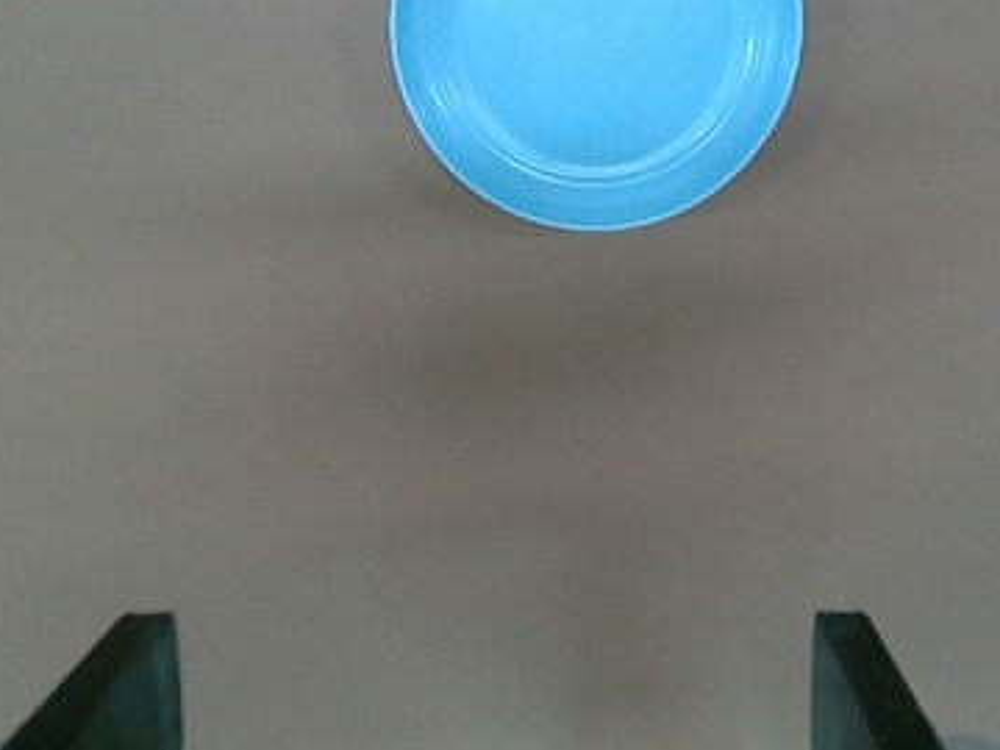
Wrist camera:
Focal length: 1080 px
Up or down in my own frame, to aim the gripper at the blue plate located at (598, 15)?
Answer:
Up
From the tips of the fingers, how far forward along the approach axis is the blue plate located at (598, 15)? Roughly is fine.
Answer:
38 centimetres
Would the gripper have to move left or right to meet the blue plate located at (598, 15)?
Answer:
Right
